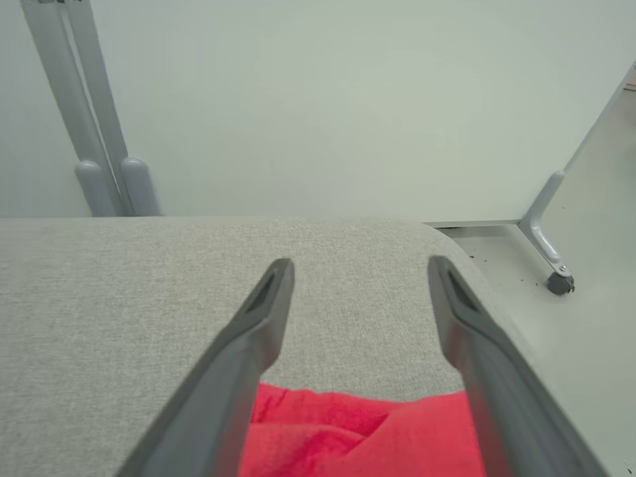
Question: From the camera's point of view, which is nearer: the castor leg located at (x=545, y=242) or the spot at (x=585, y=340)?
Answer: spot at (x=585, y=340)

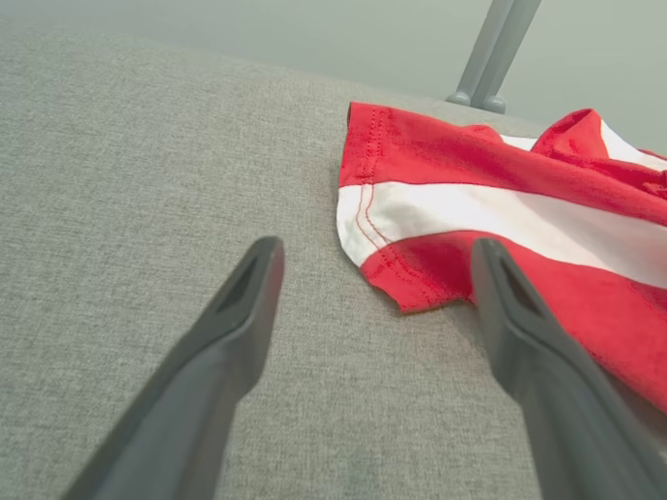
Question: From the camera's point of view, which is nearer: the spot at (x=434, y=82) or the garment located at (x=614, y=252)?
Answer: garment located at (x=614, y=252)

